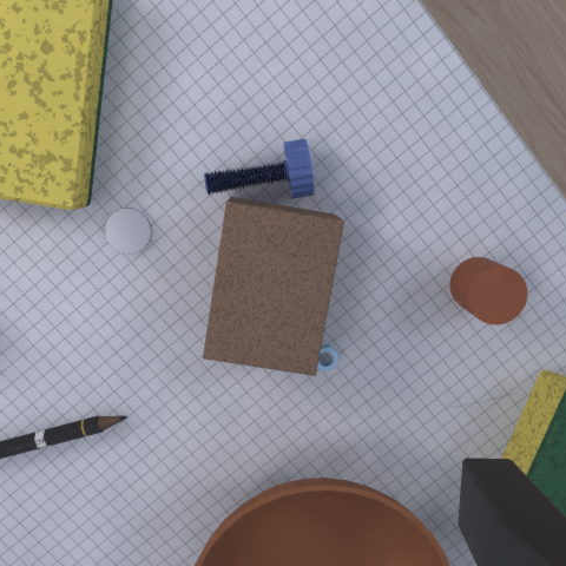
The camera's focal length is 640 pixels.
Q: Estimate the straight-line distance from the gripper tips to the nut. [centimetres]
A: Approx. 25.6 centimeters
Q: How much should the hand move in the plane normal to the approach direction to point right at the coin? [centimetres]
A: Left: 7.8 centimeters / up: 1.7 centimeters
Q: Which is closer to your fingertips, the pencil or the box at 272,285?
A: The box
